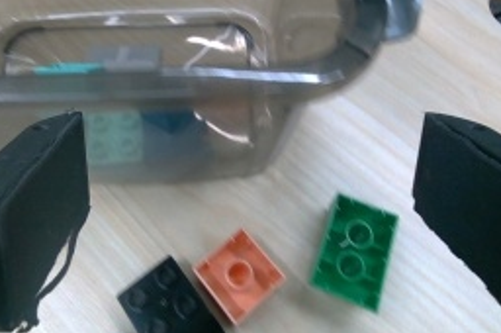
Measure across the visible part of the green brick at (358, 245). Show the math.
Physical size: about 4.7 cm
Edges: (342, 297), (371, 204)
Size in pixels = sqrt((371 - 342)^2 + (297 - 204)^2) = 97 px
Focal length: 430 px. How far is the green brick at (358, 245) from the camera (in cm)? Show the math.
Depth = focal length * physical size / size in pixels = 430 * 4.7 / 97 = 20.8 cm
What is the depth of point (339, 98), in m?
0.273
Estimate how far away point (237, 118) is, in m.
0.174
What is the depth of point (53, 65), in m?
0.290
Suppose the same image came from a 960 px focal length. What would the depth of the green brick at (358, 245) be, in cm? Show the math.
Depth = focal length * physical size / size in pixels = 960 * 4.7 / 97 = 46.5 cm
